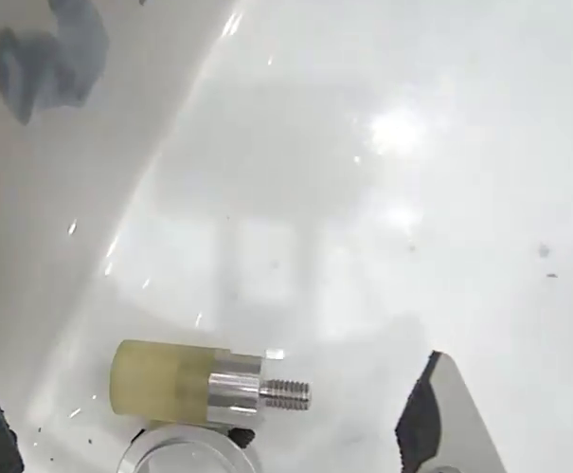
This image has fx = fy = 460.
The estimated depth of the short threaded stud seen at (199, 386) from the camera is 14.4 cm.
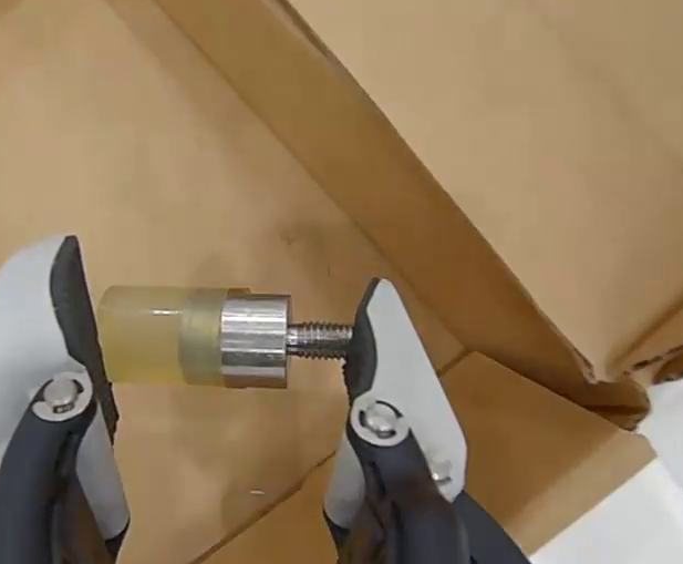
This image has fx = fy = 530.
The estimated depth of the surface at (271, 197) from the camera is 20.1 cm.
